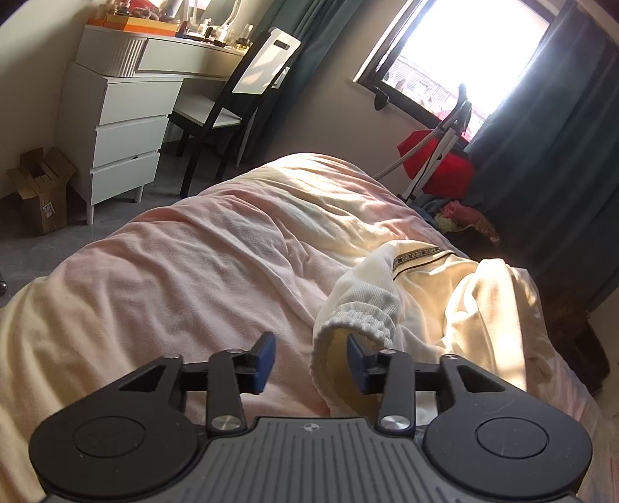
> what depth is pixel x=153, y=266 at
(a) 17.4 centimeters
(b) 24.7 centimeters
b
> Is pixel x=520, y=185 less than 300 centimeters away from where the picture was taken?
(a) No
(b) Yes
b
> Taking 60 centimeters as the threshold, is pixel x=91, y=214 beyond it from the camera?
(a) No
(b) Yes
b
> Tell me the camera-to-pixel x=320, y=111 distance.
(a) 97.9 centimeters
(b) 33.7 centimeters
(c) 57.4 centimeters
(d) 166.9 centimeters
d
